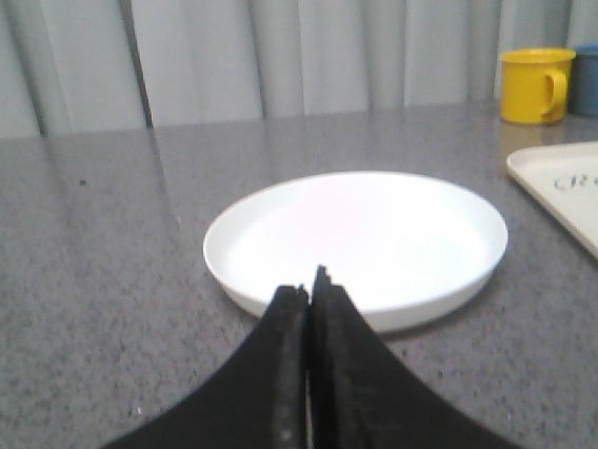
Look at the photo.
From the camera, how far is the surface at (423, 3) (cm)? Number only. 64.4
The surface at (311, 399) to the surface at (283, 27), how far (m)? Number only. 0.640
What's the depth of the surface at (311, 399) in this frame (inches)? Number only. 4.0
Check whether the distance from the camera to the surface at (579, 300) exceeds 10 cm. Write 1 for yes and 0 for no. 1
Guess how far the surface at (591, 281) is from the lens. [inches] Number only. 11.2
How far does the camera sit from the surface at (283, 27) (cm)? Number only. 67.1
